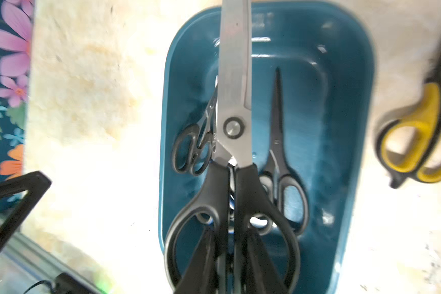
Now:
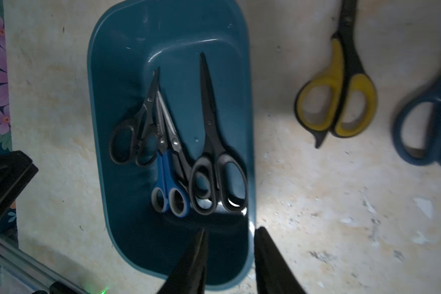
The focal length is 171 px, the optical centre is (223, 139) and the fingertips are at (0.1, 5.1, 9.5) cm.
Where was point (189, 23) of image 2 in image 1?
[277, 36]
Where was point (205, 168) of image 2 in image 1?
[264, 187]
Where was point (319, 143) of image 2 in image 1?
[396, 183]
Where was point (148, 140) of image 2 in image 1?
[203, 148]
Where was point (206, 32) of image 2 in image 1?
[289, 47]
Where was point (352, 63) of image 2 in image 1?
out of view
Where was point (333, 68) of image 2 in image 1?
[426, 112]
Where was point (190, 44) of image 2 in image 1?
[267, 56]
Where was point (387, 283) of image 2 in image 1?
out of view
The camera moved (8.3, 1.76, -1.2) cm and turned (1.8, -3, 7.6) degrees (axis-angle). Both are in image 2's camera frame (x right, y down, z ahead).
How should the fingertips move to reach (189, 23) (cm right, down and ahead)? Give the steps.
Match in image 1: (277, 36)
Lens distortion: small
With the camera's turn undone = (277, 36) rotated by (-1.8, 3, -7.6) degrees = (272, 35)
Disparity in x = 272 - 189 = 83 px
Pixels from centre = 272 - 223 = 49 px
Depth = (focal length * move right - pixels from centre * move ahead) / disparity = (171 * 8.3 - 49 * (-1.2)) / 83 = (1419.3 - (-58.8)) / 83 = 1478.1 / 83 = 17.8 cm
Right of the camera: about -3.5 cm
Down from the camera: about -11.3 cm
From the fingertips = (right, down, depth) - fingertips = (-3.5, -11.3, 17.8) - (0.1, 5.1, 9.5) = (-3.6, -16.4, 8.3) cm
Between the fingers? no
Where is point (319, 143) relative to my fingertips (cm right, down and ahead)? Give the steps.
Match in image 1: (396, 183)
Lens distortion: small
With the camera's turn undone = (396, 183) rotated by (-1.8, 3, -7.6) degrees = (422, 166)
Disparity in x = 422 - 319 = 103 px
Pixels from centre = 422 - 223 = 199 px
Depth = (focal length * move right - pixels from centre * move ahead) / disparity = (171 * 8.3 - 199 * (-1.2)) / 103 = (1419.3 - (-238.8)) / 103 = 1658.1 / 103 = 16.1 cm
Right of the camera = (x - centre x) * depth / focal length = (319 - 223) * 16.1 / 171 = 9.0 cm
Down from the camera = (y - centre y) * depth / focal length = (143 - 139) * 16.1 / 171 = 0.4 cm
From the fingertips = (right, down, depth) - fingertips = (9.0, 0.4, 16.1) - (0.1, 5.1, 9.5) = (8.9, -4.7, 6.6) cm
Between the fingers? no
